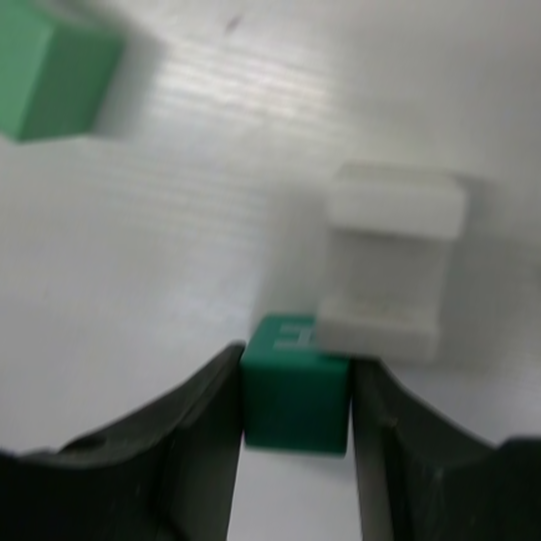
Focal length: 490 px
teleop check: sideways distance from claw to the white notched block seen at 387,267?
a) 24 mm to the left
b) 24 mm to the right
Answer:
b) 24 mm to the right
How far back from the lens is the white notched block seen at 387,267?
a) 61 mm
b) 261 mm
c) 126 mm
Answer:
c) 126 mm
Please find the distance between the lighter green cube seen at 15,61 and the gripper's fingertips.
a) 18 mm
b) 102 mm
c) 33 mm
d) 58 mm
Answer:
b) 102 mm
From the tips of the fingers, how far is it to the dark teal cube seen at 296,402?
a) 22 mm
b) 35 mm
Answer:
a) 22 mm
